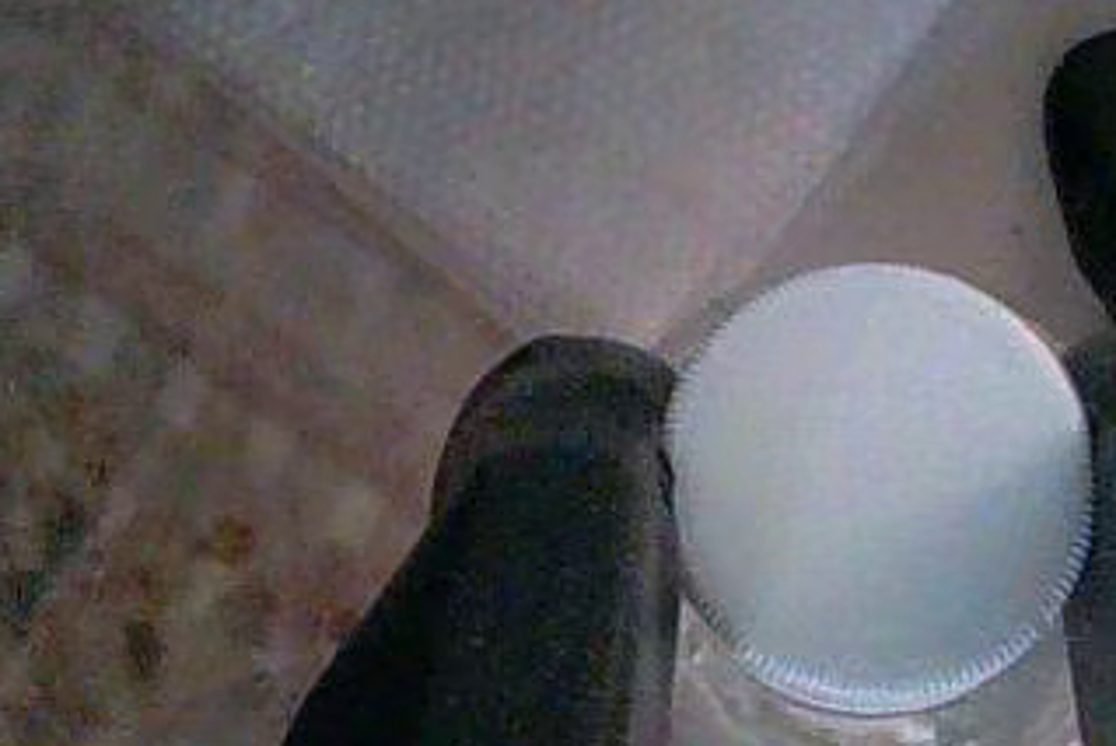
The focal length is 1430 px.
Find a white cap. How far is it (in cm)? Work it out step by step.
Pixel: (876, 425)
Endpoints: (879, 267), (879, 712)
Span in the image = 712 − 267 = 445 px
Actual span ≈ 2.9 cm
Depth = focal length × actual span / span in the image = 1430 × 2.9 / 445 = 9.3 cm
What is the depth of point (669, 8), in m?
0.603
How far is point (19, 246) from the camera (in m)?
0.687
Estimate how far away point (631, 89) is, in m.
0.610
